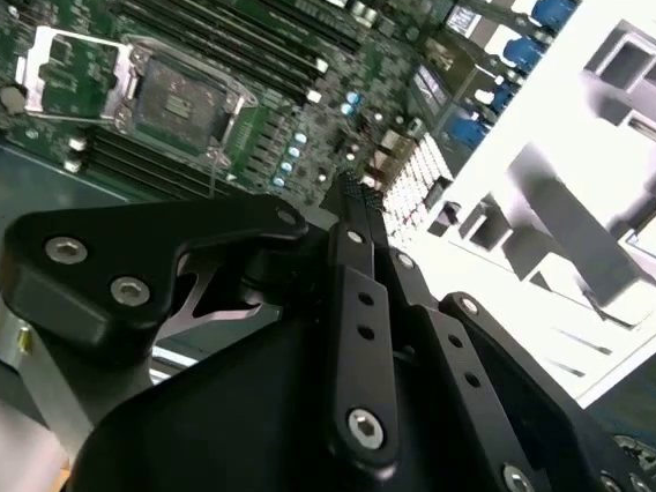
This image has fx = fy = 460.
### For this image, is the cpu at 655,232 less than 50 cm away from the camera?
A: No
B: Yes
B

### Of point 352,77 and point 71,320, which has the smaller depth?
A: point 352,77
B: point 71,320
B

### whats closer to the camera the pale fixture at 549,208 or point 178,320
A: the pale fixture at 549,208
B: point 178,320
B

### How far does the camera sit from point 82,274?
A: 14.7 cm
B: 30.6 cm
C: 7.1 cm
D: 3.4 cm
C

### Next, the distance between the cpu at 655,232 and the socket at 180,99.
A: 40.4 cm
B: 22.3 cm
A

